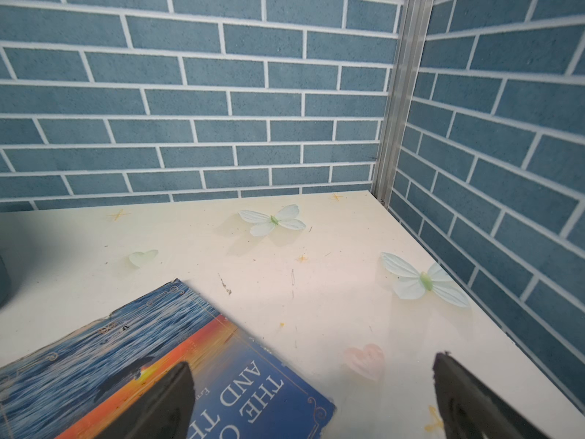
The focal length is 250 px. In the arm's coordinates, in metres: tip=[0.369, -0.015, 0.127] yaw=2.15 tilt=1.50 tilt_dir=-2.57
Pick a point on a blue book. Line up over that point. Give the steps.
Blue book: at (64, 390)
Going straight down, the gripper lands: below the picture
Gap right in the picture ~ -0.175 m
Gap up in the picture ~ 0.041 m
Picture right, in the arm's axes = (cos(yaw), sin(yaw)) = (cos(2.15), sin(2.15)) = (-0.547, 0.837)
Picture up, in the arm's axes = (-sin(yaw), cos(yaw)) = (-0.837, -0.547)
Move = gap right * picture right + gap up * picture up = -0.175 * (-0.547, 0.837) + 0.041 * (-0.837, -0.547) = (0.061, -0.169) m
Target = tip + move = (0.369, -0.015) + (0.061, -0.169) = (0.430, -0.184) m
Distance to move = sqrt(0.061**2 + (-0.169)**2) = 0.180 m
Lined up before the move (within 0.02 m)? 0.180 >= 0.02, so no
